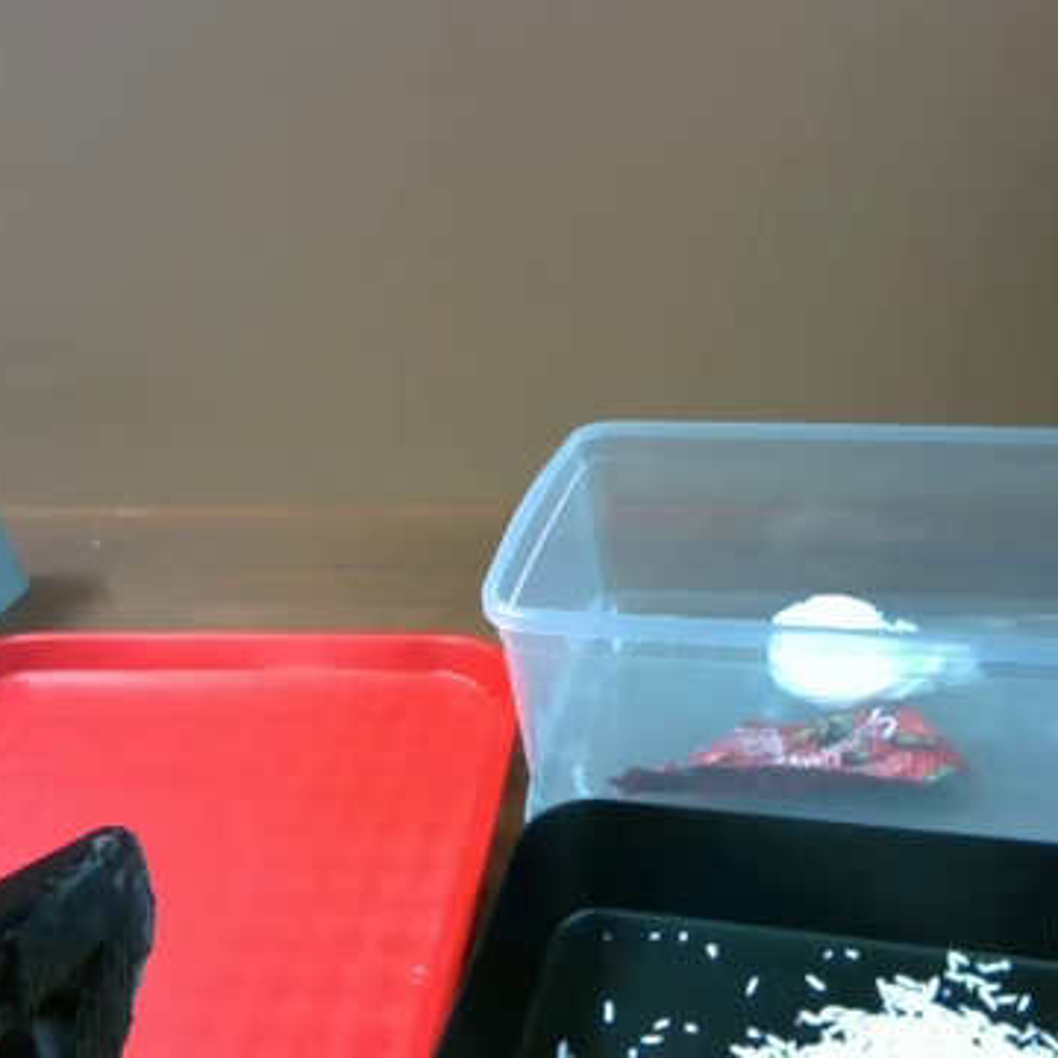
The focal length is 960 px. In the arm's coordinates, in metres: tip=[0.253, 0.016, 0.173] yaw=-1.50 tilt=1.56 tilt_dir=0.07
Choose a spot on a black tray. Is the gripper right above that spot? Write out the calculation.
Black tray: pixel (612, 856)
Spot straight below the gripper: below the image
Gap right in the image ≈ -0.005 m
Gap up in the image ≈ 0.166 m
Image right, in the arm's axes = (cos(yaw), sin(yaw)) = (cos(-1.50), sin(-1.50)) = (0.071, -0.997)
Image up, in the arm's axes = (-sin(yaw), cos(yaw)) = (0.997, 0.071)
Move = gap right × image right + gap up × image up = -0.005 × (0.071, -0.997) + 0.166 × (0.997, 0.071) = (0.165, 0.017) m
Target = tip + move = (0.253, 0.016) + (0.165, 0.017) = (0.418, 0.033) m
Distance to move = √(0.165² + 0.017²) = 0.166 m
Lined up (within 0.02 m)? 0.166 ≥ 0.02, so no
